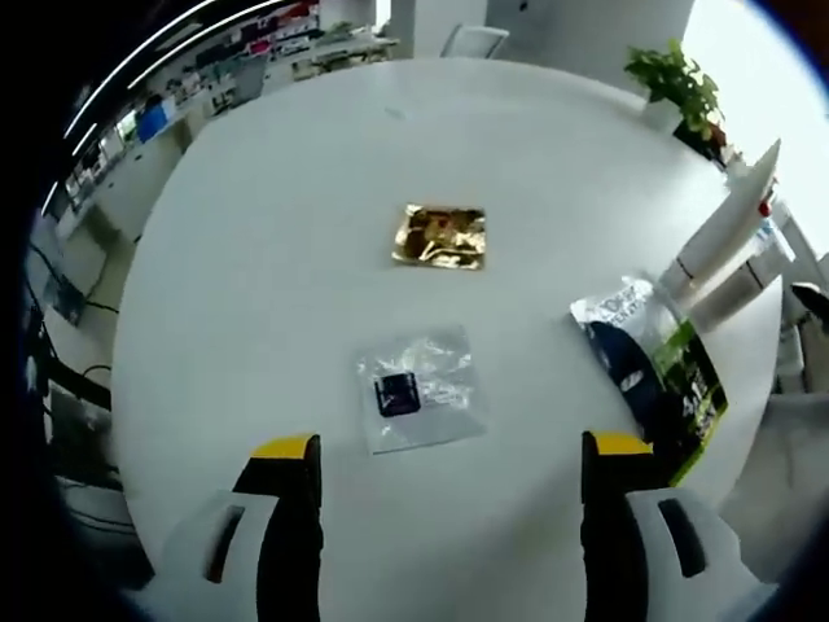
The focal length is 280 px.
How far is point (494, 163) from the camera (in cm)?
24.7
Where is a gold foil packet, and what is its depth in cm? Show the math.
Position in the image: (435, 236)
Endpoints: (397, 233), (485, 240)
Apparent size = sqrt((485 - 397)^2 + (240 - 233)^2) = 88 px
Real size ≈ 6.5 cm
Distance = focal length * real size / apparent size = 280 * 6.5 / 88 = 20.7 cm
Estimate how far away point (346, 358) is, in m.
0.15
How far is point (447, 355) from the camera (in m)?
0.15
